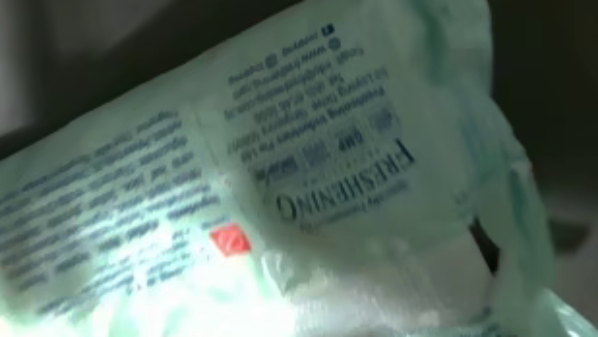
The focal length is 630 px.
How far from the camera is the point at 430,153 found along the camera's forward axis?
95 mm

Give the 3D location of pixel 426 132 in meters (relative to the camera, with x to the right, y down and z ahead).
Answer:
(0.018, -0.005, 0.095)

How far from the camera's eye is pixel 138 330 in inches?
3.98

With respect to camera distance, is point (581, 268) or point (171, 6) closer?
point (171, 6)

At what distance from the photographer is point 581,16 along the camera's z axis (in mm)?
109

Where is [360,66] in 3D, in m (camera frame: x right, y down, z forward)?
(0.009, -0.015, 0.094)

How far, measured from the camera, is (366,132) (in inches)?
3.73

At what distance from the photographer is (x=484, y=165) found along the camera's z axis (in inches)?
3.82

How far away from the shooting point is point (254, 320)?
99mm

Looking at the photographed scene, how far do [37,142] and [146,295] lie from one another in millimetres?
35

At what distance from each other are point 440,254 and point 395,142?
0.02 metres

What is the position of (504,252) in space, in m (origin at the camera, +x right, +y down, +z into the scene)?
(0.031, 0.013, 0.099)

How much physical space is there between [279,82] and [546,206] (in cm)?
5.9

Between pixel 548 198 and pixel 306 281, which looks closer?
pixel 306 281

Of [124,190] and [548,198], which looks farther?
[548,198]

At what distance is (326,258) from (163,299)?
0.088 feet

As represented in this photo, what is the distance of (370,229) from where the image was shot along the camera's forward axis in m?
0.10

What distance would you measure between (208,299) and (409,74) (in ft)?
0.15

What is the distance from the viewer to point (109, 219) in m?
0.10

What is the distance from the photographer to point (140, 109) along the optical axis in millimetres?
100

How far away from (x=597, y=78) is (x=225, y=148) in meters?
0.07
